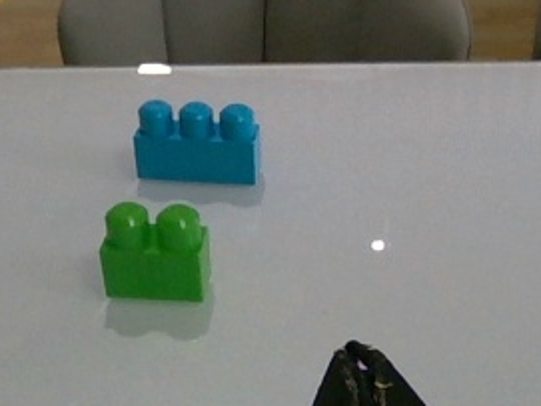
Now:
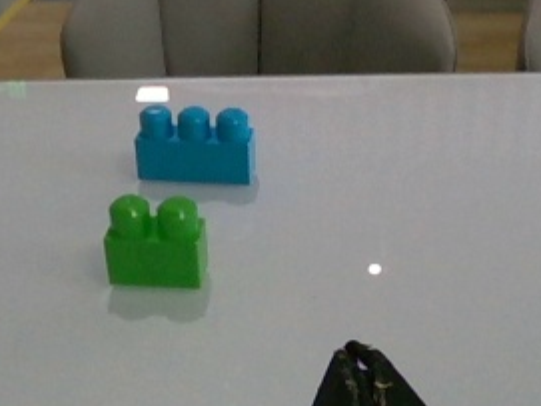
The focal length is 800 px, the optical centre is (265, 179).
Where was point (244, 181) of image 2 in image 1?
[249, 180]
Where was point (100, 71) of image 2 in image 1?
[99, 56]
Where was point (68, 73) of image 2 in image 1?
[66, 58]
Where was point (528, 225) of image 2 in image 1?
out of view
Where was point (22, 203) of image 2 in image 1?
[16, 203]
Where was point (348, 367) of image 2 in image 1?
on the gripper
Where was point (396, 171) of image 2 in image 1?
[409, 169]
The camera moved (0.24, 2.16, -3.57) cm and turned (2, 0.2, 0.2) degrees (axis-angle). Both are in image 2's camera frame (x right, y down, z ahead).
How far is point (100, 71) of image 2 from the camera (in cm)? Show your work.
Match in image 1: (99, 56)
Lens distortion: small
Corrected for the turn = (99, 56) rotated by (-2, -0.2, -0.2) degrees = (96, 85)
Disparity in y = 85 - 71 = 14 px
Pixels from centre = 85 - 179 = -94 px
Depth = (focal length × move down - pixels from centre × move ahead) / disparity = (800 × 2.16 - (-94) × (-3.57)) / 14 = (1728 - 335.58) / 14 = 1392.42 / 14 = 99.5 cm
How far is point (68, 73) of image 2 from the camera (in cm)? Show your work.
Match in image 1: (66, 58)
Lens distortion: small
Corrected for the turn = (66, 58) rotated by (-2, -0.2, -0.2) degrees = (64, 87)
Disparity in y = 87 - 73 = 14 px
Pixels from centre = 87 - 179 = -92 px
Depth = (focal length × move down - pixels from centre × move ahead) / disparity = (800 × 2.16 - (-92) × (-3.57)) / 14 = (1728 - 328.44) / 14 = 1399.56 / 14 = 100.0 cm
